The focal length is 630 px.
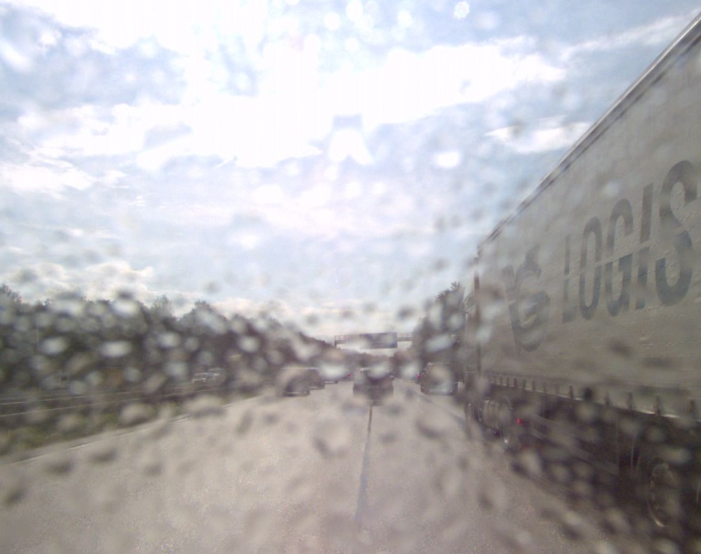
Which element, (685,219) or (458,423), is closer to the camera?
(685,219)

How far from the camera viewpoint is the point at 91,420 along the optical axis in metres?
15.9

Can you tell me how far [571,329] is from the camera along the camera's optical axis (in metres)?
7.21

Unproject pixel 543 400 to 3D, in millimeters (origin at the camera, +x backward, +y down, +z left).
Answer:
(-7954, 1583, -2502)

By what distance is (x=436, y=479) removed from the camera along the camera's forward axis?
8.33m

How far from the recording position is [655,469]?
16.9ft

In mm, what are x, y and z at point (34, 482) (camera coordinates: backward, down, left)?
(-8414, 2813, 4367)

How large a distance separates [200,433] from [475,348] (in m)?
6.89

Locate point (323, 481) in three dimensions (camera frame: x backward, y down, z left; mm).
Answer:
(-8365, 2781, 359)

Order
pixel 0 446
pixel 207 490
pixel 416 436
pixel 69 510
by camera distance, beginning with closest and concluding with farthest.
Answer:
pixel 69 510 < pixel 207 490 < pixel 0 446 < pixel 416 436

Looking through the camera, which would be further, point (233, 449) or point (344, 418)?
point (344, 418)

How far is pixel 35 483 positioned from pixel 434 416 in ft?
42.9

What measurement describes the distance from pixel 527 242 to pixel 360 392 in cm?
1779

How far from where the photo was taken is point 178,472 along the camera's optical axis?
905 centimetres

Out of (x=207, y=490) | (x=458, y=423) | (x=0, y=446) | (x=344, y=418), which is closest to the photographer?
(x=207, y=490)

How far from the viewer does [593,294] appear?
21.3 feet

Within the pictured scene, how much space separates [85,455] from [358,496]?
6.20 meters

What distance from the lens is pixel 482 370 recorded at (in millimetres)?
12890

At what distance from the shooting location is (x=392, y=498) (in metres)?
7.15

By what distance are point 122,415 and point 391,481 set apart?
12387mm

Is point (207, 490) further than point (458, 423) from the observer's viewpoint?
No

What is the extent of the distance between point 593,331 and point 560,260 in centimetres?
138

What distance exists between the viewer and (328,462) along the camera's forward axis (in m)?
9.83
